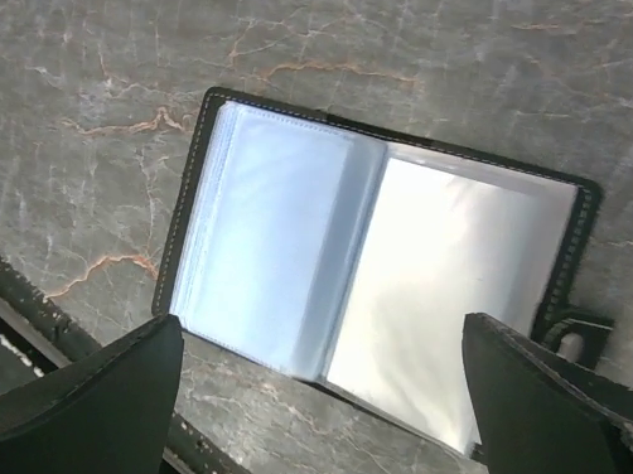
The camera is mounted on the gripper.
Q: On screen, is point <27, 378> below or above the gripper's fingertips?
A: Below.
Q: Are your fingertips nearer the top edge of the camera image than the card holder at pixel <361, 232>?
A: No.
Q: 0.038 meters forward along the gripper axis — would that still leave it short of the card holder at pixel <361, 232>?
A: Yes.
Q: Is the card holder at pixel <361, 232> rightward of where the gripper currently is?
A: Yes.
